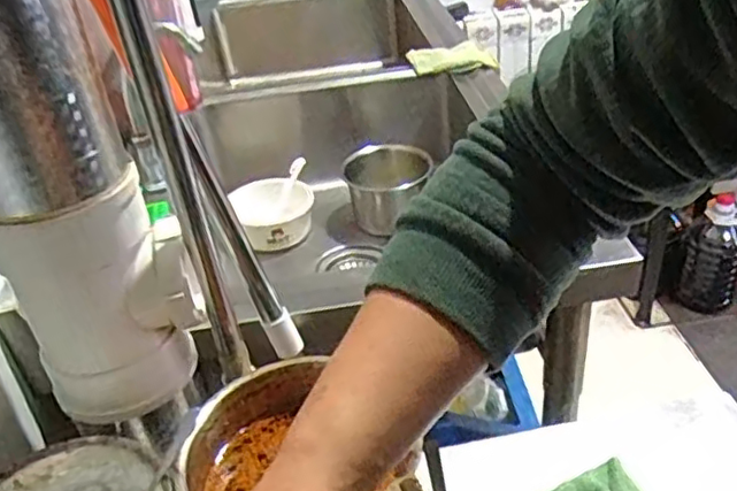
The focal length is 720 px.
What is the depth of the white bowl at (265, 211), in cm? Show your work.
Endpoints: (228, 199), (314, 199)
True size ≈ 13.4 cm
Size in the image = 314 - 228 = 86 px
Depth = focal length · true size / size in the image = 720 · 13.4 / 86 = 112.2 cm
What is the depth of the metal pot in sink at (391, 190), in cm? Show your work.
Endpoints: (386, 144), (386, 238)
True size ≈ 15.1 cm
Size in the image = 238 - 144 = 94 px
Depth = focal length · true size / size in the image = 720 · 15.1 / 94 = 115.7 cm
